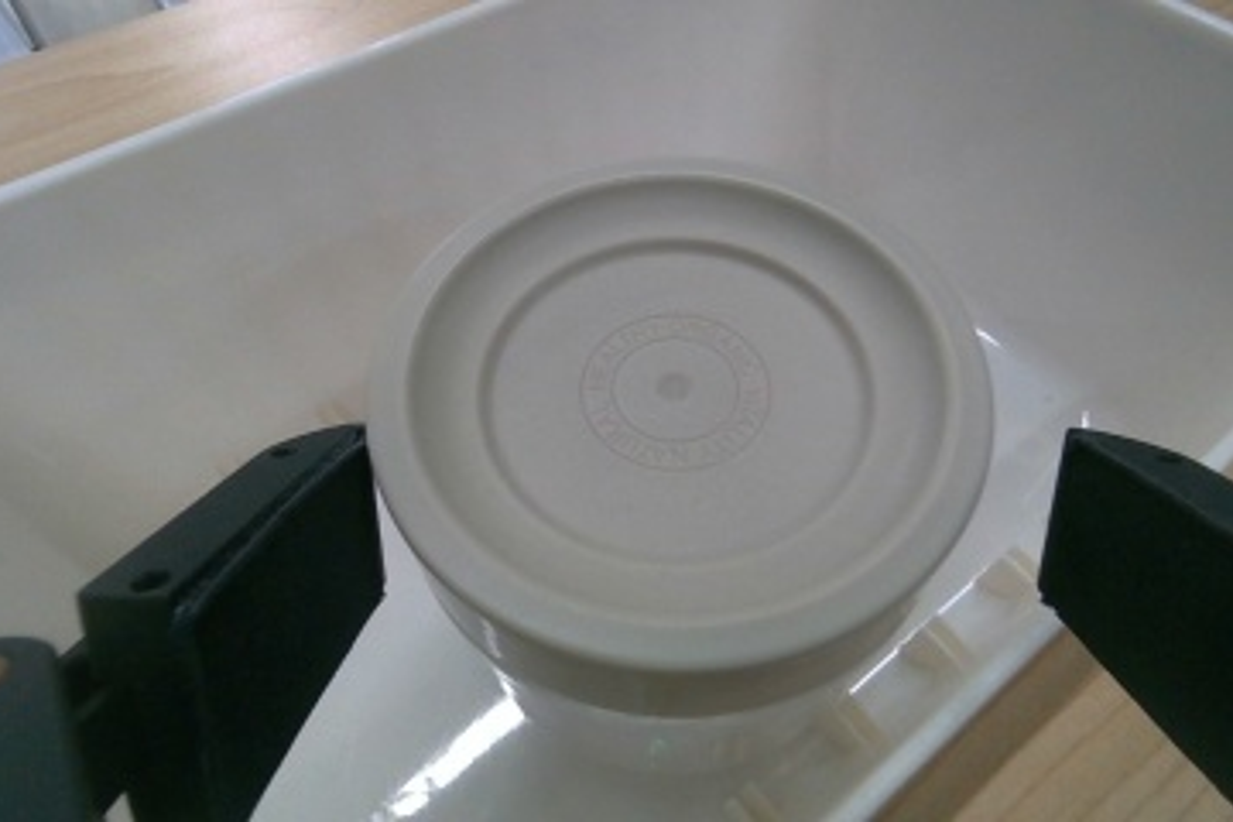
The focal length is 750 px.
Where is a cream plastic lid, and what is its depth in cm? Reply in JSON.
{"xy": [679, 385], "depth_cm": 9.8}
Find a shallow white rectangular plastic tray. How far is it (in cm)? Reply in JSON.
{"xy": [1114, 155], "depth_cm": 16.0}
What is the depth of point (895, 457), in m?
0.09
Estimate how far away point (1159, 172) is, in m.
0.15
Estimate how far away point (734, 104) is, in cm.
19.9
